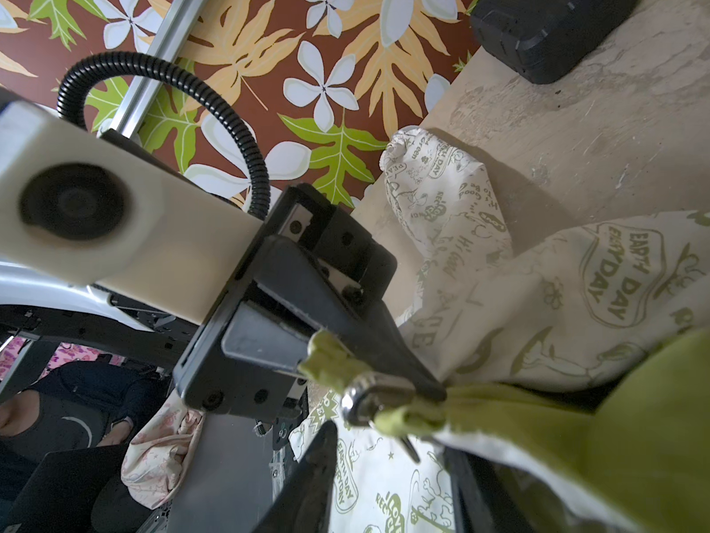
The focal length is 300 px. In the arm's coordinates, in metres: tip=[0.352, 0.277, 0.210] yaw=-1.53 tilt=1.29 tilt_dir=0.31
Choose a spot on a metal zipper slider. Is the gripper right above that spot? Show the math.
Metal zipper slider: pixel (369, 398)
Going straight down, the gripper lands at: (583, 496)
Offset right in the image ≈ 0.015 m (measured parallel to the ground, though from here the point appears left of the landing spot)
Offset up in the image ≈ 0.001 m
Image right, in the arm's axes = (cos(yaw), sin(yaw)) = (cos(-1.53), sin(-1.53)) = (0.041, -0.999)
Image up, in the arm's axes = (-sin(yaw), cos(yaw)) = (0.999, 0.041)
Move = offset right * image right + offset up * image up = 0.015 * (0.041, -0.999) + 0.001 * (0.999, 0.041) = (0.002, -0.015) m
Target = tip + move = (0.352, 0.277) + (0.002, -0.015) = (0.354, 0.262) m
Length of the move = sqrt(0.002^2 + (-0.015)^2) = 0.015 m
Lined up (within 0.02 m)? 0.015 < 0.02, so yes
